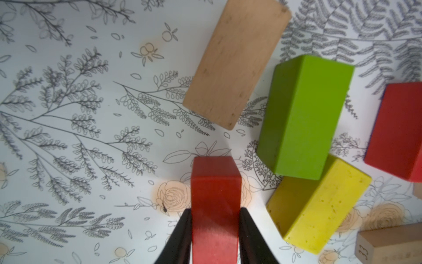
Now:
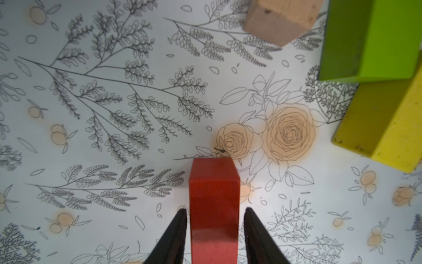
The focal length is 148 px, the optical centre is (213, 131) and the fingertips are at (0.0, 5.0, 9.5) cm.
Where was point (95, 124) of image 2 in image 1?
[37, 166]
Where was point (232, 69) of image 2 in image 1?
[177, 134]
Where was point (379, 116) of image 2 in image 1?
[296, 202]
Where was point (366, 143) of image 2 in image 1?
[283, 223]
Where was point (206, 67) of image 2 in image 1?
[152, 129]
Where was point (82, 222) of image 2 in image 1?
[17, 253]
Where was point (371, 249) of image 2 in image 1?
out of view
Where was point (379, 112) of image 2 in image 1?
[296, 199]
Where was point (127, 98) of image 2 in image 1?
[72, 146]
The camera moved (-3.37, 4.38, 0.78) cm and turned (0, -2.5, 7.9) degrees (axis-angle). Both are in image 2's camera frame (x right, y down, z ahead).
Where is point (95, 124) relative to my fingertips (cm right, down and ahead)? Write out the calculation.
In image 1: (37, 166)
Lens distortion: small
Corrected for the turn = (37, 166) rotated by (0, 2.5, -7.9) degrees = (58, 187)
Disparity in y = 187 − 124 = 63 px
Pixels from centre = 187 − 131 = 56 px
Depth = (focal length × move down − pixels from centre × move ahead) / disparity = (148 × 4.38 − 56 × 0.78) / 63 = (648.24 − 43.68) / 63 = 604.56 / 63 = 9.6 cm
Right of the camera = (x − centre x) × depth / focal length = (95 − 213) × 9.6 / 148 = -7.7 cm
Down from the camera = (y − centre y) × depth / focal length = (124 − 131) × 9.6 / 148 = -0.5 cm
From the fingertips = (right, down, depth) − fingertips = (-7.7, -0.5, 9.6) − (0.0, 5.0, 9.5) = (-7.7, -5.5, 0.1) cm
Between the fingers? no
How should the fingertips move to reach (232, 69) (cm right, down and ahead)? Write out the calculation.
In image 1: (177, 134)
Lens distortion: small
Corrected for the turn = (177, 134) rotated by (0, 2.5, -7.9) degrees = (184, 138)
Disparity in y = 138 − 69 = 69 px
Pixels from centre = 138 − 131 = 7 px
Depth = (focal length × move down − pixels from centre × move ahead) / disparity = (148 × 4.38 − 7 × 0.78) / 69 = (648.24 − 5.46) / 69 = 642.78 / 69 = 9.3 cm
Right of the camera ≈ 1.2 cm
Down from the camera ≈ -3.6 cm
From the fingertips = (right, down, depth) − fingertips = (1.2, -3.6, 9.3) − (0.0, 5.0, 9.5) = (1.2, -8.6, -0.2) cm
Between the fingers? no
